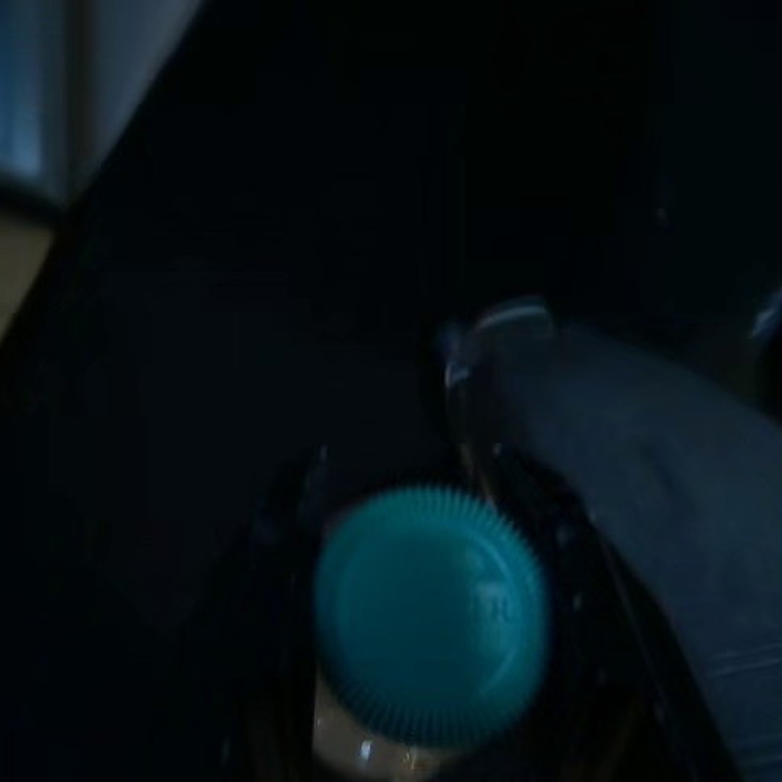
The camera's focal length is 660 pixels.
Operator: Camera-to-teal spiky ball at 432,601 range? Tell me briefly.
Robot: Close to 76 mm.
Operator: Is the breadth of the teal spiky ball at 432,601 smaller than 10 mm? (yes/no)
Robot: no
